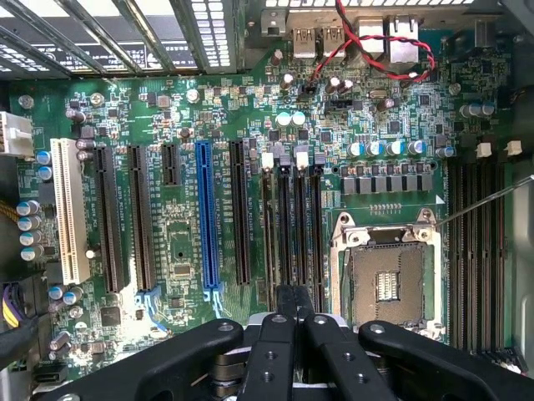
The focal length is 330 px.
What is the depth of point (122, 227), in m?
0.208
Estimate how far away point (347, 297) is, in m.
0.219
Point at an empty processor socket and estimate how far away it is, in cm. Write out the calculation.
Pixel: (388, 280)
Edge pixels: (352, 284), (422, 284)
Span in pixels = 422 - 352 = 70 px
Real span ≈ 4.9 cm
Depth = focal length × real span / span in pixels = 330 × 4.9 / 70 = 23.1 cm
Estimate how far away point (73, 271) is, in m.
0.192
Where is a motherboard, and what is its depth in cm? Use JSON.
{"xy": [175, 101], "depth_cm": 20.6}
